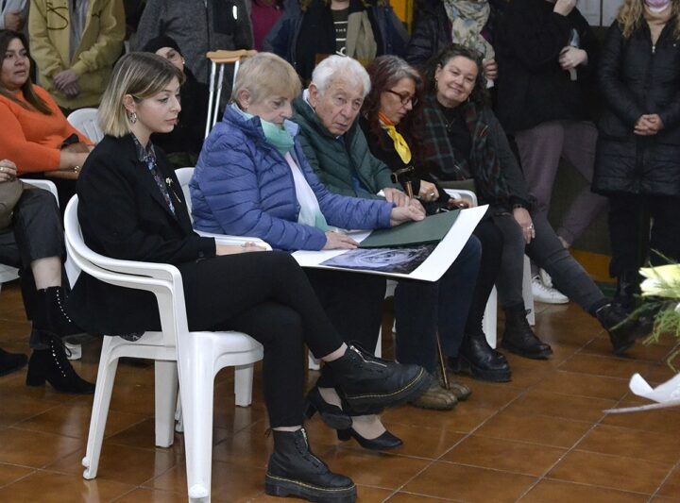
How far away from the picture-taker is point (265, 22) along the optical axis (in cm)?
1084

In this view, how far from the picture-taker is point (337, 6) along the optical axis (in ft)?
32.8

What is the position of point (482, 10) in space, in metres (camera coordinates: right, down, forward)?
(0.65, -1.10, 10.06)

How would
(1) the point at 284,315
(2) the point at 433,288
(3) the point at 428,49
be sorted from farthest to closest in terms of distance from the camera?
(3) the point at 428,49
(2) the point at 433,288
(1) the point at 284,315

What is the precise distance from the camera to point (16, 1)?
10.5 meters

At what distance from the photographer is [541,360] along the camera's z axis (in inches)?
332

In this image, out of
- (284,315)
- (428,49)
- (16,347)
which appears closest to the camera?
(284,315)

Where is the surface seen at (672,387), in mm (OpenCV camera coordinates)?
(498, 203, 3302)

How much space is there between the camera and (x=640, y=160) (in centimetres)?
963

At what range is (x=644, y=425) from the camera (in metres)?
7.03

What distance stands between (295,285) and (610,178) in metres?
4.25

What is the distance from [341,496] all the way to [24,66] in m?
3.01

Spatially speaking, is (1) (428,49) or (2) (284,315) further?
(1) (428,49)

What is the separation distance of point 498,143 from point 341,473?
293cm

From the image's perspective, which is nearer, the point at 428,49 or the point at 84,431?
the point at 84,431

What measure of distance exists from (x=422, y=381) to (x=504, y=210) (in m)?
2.56

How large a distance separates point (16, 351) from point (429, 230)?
2274mm

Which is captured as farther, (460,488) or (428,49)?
(428,49)

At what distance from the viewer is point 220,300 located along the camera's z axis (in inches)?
224

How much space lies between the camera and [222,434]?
6.78m

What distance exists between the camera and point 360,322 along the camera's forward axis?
6458mm

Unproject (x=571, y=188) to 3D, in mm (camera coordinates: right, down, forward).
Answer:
(1167, -319, 11110)

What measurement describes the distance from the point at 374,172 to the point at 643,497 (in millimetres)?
2148
